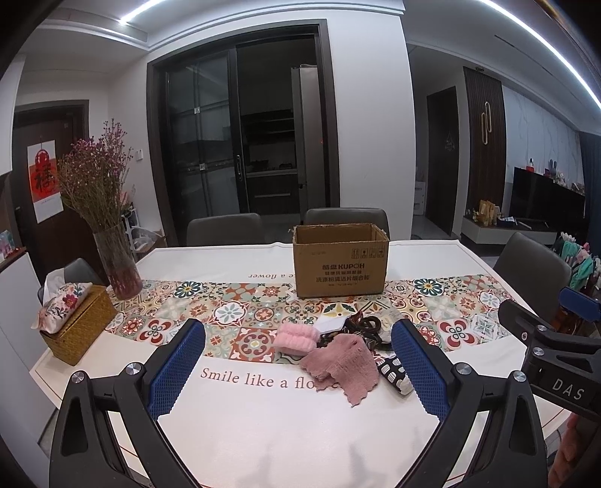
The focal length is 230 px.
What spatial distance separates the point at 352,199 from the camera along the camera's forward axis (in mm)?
1635

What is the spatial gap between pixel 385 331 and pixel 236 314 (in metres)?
0.353

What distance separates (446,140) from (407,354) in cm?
362.9

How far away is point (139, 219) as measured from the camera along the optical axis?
1.826 m

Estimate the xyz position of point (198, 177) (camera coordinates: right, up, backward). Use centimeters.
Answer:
(-84.7, 66.1, -175.8)

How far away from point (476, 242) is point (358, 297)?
2358 mm

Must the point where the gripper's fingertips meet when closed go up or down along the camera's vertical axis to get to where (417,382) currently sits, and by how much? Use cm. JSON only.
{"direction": "down", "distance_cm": 1.9}

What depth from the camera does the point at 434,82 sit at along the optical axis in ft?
7.355

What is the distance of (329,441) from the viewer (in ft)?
0.844

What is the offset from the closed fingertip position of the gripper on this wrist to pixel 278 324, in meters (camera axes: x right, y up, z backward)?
(-0.044, -0.123, -0.377)

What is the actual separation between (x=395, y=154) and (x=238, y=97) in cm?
126.1

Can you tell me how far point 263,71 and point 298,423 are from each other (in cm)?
382.0

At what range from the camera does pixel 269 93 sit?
2.998 m

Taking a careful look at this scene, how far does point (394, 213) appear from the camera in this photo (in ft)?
5.391

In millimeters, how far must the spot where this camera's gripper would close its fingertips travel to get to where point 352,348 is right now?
276

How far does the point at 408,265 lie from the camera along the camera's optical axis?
0.705m

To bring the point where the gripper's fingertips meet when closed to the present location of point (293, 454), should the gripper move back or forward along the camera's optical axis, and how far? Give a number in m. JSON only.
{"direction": "forward", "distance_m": 0.111}

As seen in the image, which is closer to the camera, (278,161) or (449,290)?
(449,290)

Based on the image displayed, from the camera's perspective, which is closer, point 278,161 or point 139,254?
point 139,254

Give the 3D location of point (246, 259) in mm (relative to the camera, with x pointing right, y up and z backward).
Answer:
(-186, -17, -828)

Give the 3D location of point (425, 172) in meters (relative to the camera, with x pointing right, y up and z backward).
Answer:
(2.153, 1.411, -3.304)

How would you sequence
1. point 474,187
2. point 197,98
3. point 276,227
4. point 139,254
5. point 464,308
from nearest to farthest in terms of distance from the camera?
point 464,308 < point 197,98 < point 139,254 < point 474,187 < point 276,227

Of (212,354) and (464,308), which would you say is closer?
(212,354)

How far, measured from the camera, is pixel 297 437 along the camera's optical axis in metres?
0.268

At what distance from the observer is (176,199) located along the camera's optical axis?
6.077 ft

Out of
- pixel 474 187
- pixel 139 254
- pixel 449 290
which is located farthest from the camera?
pixel 474 187

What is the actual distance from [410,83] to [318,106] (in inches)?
29.26
